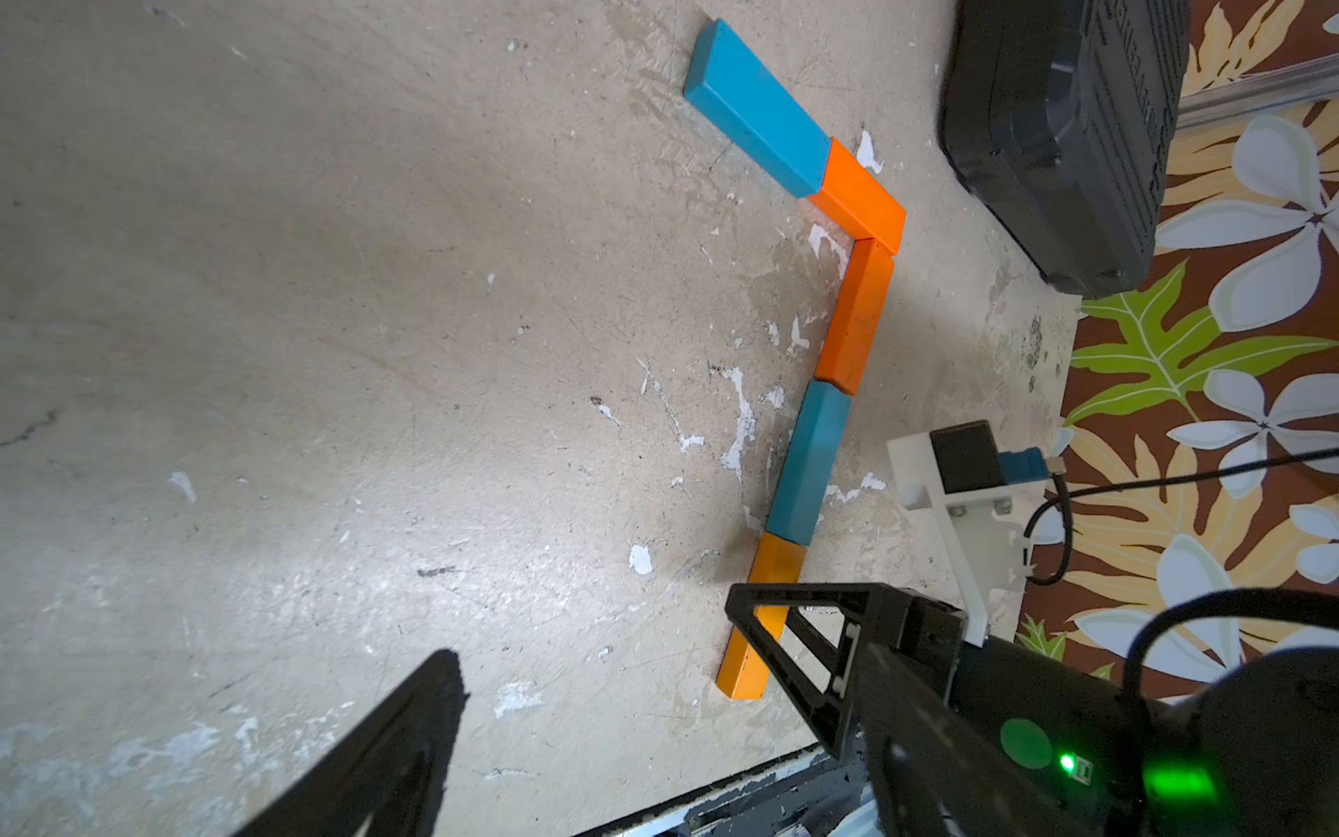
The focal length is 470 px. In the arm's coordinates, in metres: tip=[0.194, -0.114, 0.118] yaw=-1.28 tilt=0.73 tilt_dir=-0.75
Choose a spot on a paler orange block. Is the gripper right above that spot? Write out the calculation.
Paler orange block: pixel (778, 559)
Going straight down, the gripper lands at: (491, 521)
Offset right in the image ≈ 0.158 m
Offset up in the image ≈ -0.052 m
Image right, in the arm's axes = (cos(yaw), sin(yaw)) = (cos(-1.28), sin(-1.28)) = (0.287, -0.958)
Image up, in the arm's axes = (-sin(yaw), cos(yaw)) = (0.958, 0.287)
Move = offset right × image right + offset up × image up = 0.158 × (0.287, -0.958) + (-0.052) × (0.958, 0.287) = (-0.004, -0.166) m
Goal = tip + move = (0.194, -0.114) + (-0.004, -0.166) = (0.190, -0.280) m
Length of the move = √((-0.004)² + (-0.166)²) = 0.166 m
Lined up (within 0.02 m)? 0.166 ≥ 0.02, so no
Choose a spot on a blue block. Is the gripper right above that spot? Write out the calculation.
Blue block: pixel (732, 88)
Going straight down, the gripper lands at: (491, 521)
Offset right in the image ≈ 0.108 m
Offset up in the image ≈ 0.170 m
Image right, in the arm's axes = (cos(yaw), sin(yaw)) = (cos(-1.28), sin(-1.28)) = (0.287, -0.958)
Image up, in the arm's axes = (-sin(yaw), cos(yaw)) = (0.958, 0.287)
Move = offset right × image right + offset up × image up = 0.108 × (0.287, -0.958) + 0.170 × (0.958, 0.287) = (0.194, -0.055) m
Goal = tip + move = (0.194, -0.114) + (0.194, -0.055) = (0.388, -0.169) m
Length of the move = √(0.194² + (-0.055)²) = 0.202 m
Lined up (within 0.02 m)? 0.202 ≥ 0.02, so no
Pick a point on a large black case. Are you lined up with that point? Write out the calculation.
Large black case: pixel (1057, 126)
Going straight down, the gripper lands at: (491, 521)
Offset right in the image ≈ 0.348 m
Offset up in the image ≈ 0.196 m
Image right, in the arm's axes = (cos(yaw), sin(yaw)) = (cos(-1.28), sin(-1.28)) = (0.287, -0.958)
Image up, in the arm's axes = (-sin(yaw), cos(yaw)) = (0.958, 0.287)
Move = offset right × image right + offset up × image up = 0.348 × (0.287, -0.958) + 0.196 × (0.958, 0.287) = (0.288, -0.277) m
Goal = tip + move = (0.194, -0.114) + (0.288, -0.277) = (0.482, -0.391) m
Length of the move = √(0.288² + (-0.277)²) = 0.400 m
Lined up (within 0.02 m)? 0.400 ≥ 0.02, so no
